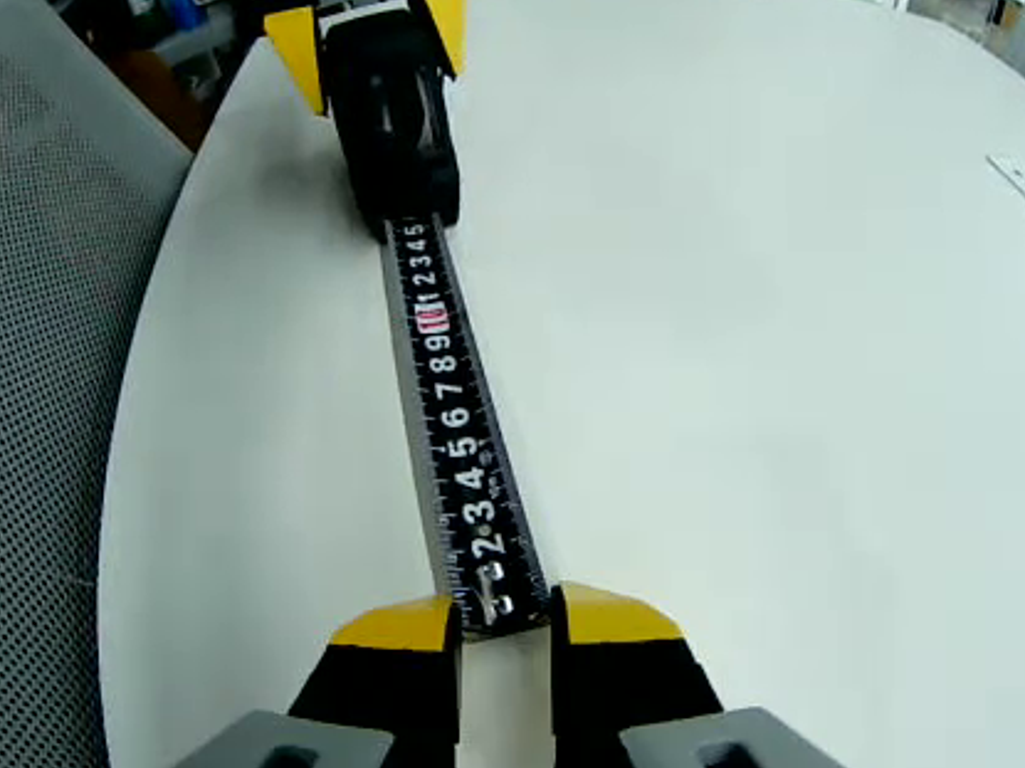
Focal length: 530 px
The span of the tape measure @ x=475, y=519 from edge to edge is 26 mm.
